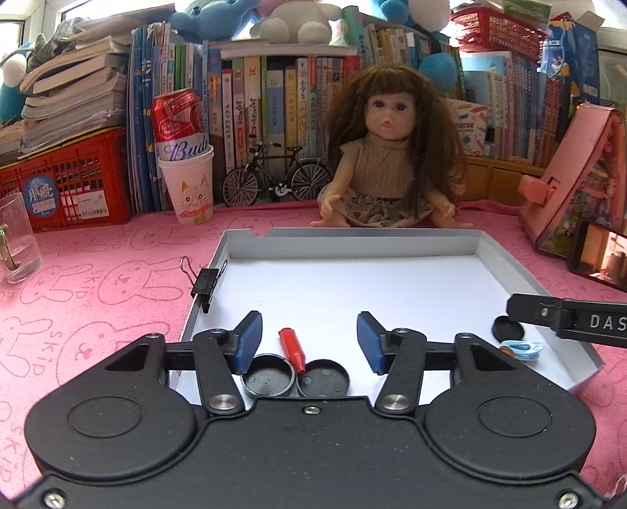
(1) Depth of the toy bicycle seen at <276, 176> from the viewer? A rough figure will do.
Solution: 451 mm
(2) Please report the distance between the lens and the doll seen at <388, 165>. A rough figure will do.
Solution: 370 mm
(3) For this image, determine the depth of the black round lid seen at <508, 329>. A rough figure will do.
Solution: 209 mm
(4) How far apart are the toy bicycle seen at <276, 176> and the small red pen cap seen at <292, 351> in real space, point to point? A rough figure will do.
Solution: 321 mm
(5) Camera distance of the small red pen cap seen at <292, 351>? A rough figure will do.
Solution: 189 mm
